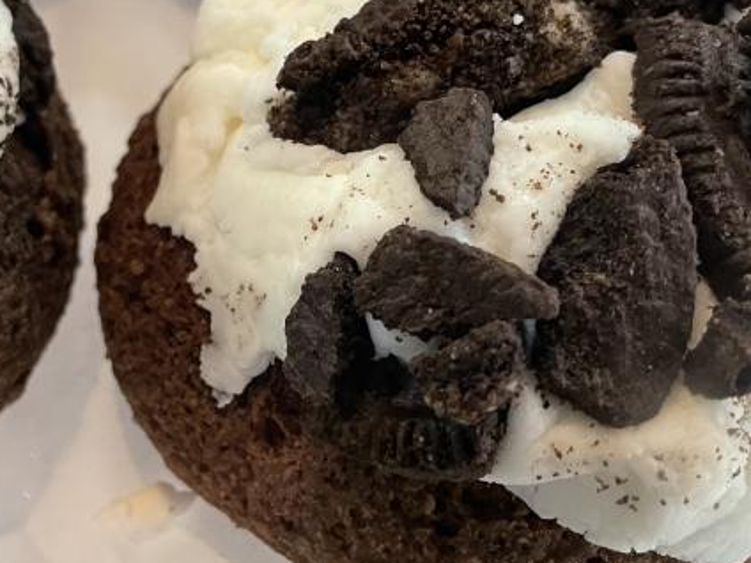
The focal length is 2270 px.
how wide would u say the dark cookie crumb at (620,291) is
14 mm
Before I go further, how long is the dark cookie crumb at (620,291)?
25 mm
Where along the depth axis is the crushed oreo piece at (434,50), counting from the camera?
211 mm
